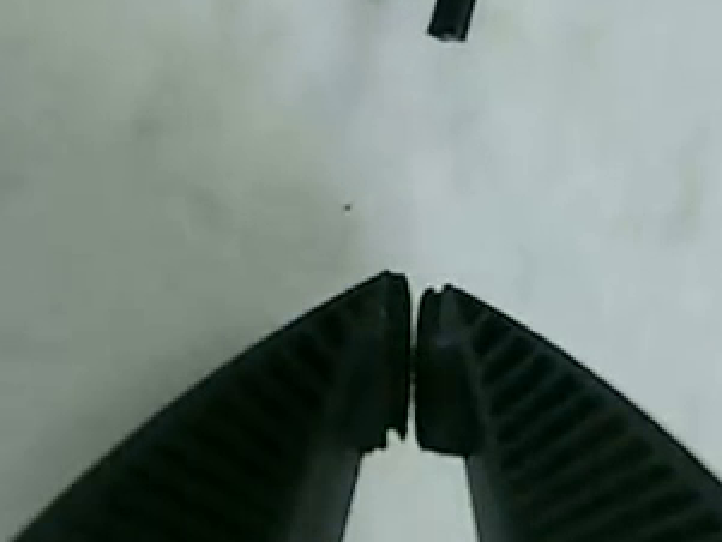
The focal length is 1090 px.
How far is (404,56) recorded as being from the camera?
0.489 ft

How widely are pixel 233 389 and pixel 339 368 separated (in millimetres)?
11

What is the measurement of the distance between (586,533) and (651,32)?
83mm

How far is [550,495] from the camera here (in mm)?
97

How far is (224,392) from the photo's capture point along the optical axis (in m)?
0.11

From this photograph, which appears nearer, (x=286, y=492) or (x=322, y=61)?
(x=286, y=492)

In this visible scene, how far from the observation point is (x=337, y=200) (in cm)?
15.0

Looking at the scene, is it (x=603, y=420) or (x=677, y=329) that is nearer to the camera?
(x=603, y=420)

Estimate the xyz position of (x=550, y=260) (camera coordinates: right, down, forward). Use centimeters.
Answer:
(2.7, -0.1, 15.2)

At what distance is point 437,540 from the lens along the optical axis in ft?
0.51

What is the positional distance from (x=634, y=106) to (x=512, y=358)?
0.05m

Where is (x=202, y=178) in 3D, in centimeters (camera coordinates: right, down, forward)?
(-2.1, -1.3, 14.9)

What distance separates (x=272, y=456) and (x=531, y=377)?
28 mm

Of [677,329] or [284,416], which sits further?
[677,329]

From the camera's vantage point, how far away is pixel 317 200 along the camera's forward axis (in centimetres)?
15.0

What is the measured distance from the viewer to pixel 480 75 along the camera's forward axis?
150mm

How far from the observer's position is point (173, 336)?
15.1 cm

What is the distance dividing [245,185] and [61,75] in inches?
1.12

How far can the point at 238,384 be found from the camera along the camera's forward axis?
0.370ft

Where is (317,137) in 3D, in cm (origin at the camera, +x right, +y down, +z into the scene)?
(-0.6, -1.8, 14.9)
